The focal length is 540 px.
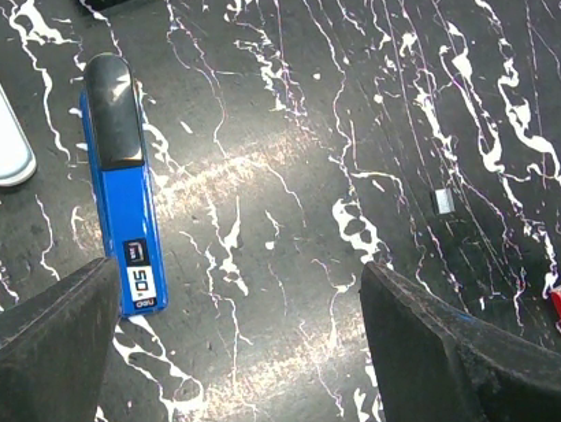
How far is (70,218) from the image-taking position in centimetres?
32.3

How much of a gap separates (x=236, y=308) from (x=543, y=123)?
0.940ft

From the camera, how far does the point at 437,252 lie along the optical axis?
0.392 metres

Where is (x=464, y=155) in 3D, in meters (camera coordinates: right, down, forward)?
(0.138, -0.042, 0.411)

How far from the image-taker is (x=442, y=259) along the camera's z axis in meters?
0.393

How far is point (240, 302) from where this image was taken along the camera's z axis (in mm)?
346

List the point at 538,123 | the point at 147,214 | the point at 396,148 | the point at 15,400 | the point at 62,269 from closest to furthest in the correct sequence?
the point at 15,400, the point at 147,214, the point at 62,269, the point at 396,148, the point at 538,123

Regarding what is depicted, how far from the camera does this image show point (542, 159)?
1.413ft

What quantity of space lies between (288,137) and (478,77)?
16.6cm

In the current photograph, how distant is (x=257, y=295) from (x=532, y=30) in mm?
314

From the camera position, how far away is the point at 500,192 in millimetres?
415

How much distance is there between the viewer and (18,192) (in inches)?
12.44

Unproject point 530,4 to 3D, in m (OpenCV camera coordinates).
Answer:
(0.205, -0.170, 0.451)

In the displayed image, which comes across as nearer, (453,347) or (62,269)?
(453,347)

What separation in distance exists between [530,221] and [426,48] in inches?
6.04

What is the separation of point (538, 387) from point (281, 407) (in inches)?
11.75

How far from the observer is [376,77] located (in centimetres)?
39.9

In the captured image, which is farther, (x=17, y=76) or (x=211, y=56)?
(x=211, y=56)

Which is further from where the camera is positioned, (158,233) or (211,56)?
(211,56)

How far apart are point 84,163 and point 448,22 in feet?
0.968

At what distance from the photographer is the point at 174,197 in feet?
1.126

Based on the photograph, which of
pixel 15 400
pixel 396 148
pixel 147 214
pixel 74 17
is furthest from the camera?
pixel 396 148

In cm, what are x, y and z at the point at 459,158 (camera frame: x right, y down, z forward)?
(13.3, -3.9, 40.9)
